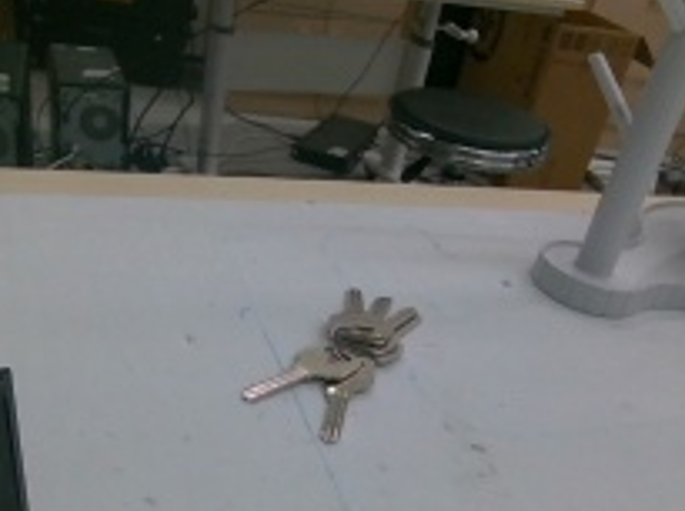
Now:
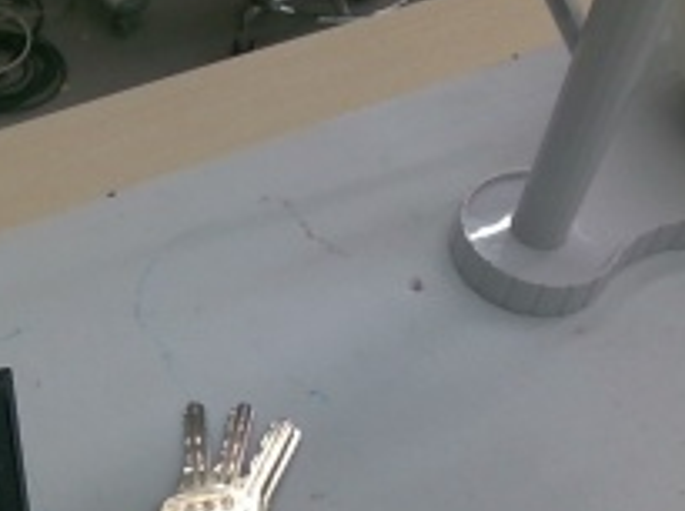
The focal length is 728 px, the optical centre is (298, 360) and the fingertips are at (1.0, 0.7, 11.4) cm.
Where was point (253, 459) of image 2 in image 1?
[391, 316]
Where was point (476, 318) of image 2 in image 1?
[545, 305]
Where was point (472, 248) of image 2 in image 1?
[547, 262]
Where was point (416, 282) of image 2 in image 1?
[506, 281]
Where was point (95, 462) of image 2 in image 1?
[287, 295]
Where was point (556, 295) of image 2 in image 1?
[601, 297]
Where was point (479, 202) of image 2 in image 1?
[554, 248]
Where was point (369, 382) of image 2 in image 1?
[469, 310]
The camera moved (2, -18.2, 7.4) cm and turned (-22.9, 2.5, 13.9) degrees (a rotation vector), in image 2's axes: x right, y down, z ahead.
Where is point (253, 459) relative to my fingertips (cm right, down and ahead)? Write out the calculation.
Match in image 1: (391, 316)
Lens distortion: small
Corrected for the turn = (391, 316) rotated by (22.9, -2.5, -13.9) degrees = (315, -18)
Shift in y = -18 - 459 = -477 px
Pixels from centre = -18 - 360 = -378 px
Depth = (focal length × move down - pixels from centre × move ahead) / shift = (728 × (-18.2) - (-378) × 7.4) / (-477) = (-13249.6 - (-2797.2)) / (-477) = -10452.4 / (-477) = 21.9 cm
Right of the camera = (x - centre x) × depth / focal length = (253 - 298) × 21.9 / 728 = -1.4 cm
Down from the camera = (y - centre y) × depth / focal length = (459 - 360) × 21.9 / 728 = 3.0 cm
From the fingertips = (right, down, depth) - fingertips = (-1.4, 3.0, 21.9) - (1.0, 0.7, 11.4) = (-2.4, 2.3, 10.5) cm
Is that point where the fingertips would close? no
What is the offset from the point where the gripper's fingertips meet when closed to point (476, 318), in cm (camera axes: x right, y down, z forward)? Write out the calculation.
Match in image 1: (545, 305)
Lens distortion: small
Corrected for the turn = (545, 305) rotated by (22.9, -2.5, -13.9) degrees = (480, -74)
Shift in y = -74 - 318 = -392 px
Pixels from centre = -74 - 360 = -434 px
Depth = (focal length × move down - pixels from centre × move ahead) / shift = (728 × (-18.2) - (-434) × 7.4) / (-392) = (-13249.6 - (-3211.6)) / (-392) = -10038 / (-392) = 25.6 cm
Right of the camera = (x - centre x) × depth / focal length = (476 - 298) × 25.6 / 728 = 6.3 cm
Down from the camera = (y - centre y) × depth / focal length = (318 - 360) × 25.6 / 728 = -1.5 cm
From the fingertips = (right, down, depth) - fingertips = (6.3, -1.5, 25.6) - (1.0, 0.7, 11.4) = (5.3, -2.2, 14.2) cm
Is that point where the fingertips would close? no
